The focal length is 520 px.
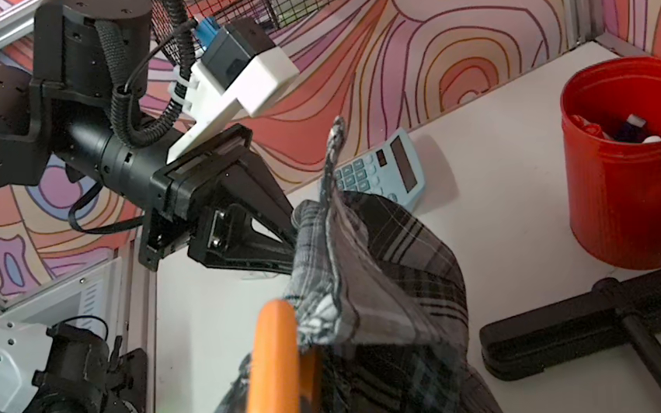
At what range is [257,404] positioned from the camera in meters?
0.074

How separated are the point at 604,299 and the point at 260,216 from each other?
0.329m

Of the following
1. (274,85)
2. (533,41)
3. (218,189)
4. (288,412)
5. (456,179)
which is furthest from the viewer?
(533,41)

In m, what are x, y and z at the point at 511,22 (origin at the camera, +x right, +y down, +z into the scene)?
(0.268, -0.261, 0.787)

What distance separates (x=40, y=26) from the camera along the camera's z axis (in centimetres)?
30.4

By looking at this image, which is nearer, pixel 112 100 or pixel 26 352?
pixel 112 100

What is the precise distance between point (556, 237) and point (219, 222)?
39.9cm

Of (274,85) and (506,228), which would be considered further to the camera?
(506,228)

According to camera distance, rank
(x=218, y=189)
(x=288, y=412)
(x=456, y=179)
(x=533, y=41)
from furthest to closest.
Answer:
(x=533, y=41)
(x=456, y=179)
(x=218, y=189)
(x=288, y=412)

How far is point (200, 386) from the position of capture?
0.615 meters

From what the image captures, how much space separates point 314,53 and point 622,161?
16.33 inches

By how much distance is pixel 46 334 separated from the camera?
1.700ft

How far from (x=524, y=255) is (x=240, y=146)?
364 millimetres

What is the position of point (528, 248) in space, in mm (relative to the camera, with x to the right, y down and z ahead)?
(206, 36, 592)

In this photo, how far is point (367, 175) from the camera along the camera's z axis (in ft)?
2.338

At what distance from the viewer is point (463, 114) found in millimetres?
761

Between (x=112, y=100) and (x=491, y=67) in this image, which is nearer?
(x=112, y=100)

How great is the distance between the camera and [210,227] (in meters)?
0.332

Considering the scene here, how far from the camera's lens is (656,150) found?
1.466 ft

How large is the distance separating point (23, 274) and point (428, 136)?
26.13 inches

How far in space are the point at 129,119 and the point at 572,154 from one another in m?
0.389

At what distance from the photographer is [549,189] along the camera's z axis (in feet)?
2.075

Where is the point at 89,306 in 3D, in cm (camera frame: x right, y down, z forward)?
(-36.1, 13.5, 76.7)
